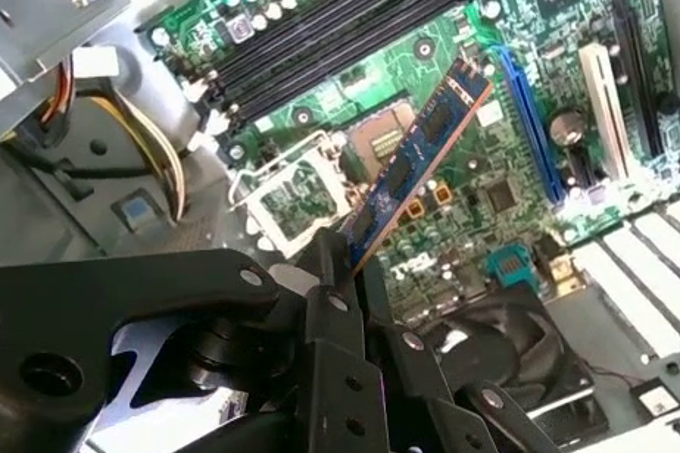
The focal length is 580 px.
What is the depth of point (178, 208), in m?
0.34
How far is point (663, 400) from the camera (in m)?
0.26
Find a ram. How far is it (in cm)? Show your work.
Location: (421, 159)
Opposite edges: (351, 251), (476, 71)
Apparent span = √((476 - 351)² + (251 - 71)²) = 219 px
Real span ≈ 5.2 cm
Depth = focal length · real span / apparent span = 580 · 5.2 / 219 = 13.8 cm
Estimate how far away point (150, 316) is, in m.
0.09
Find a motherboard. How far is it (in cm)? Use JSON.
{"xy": [539, 96], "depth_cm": 33.0}
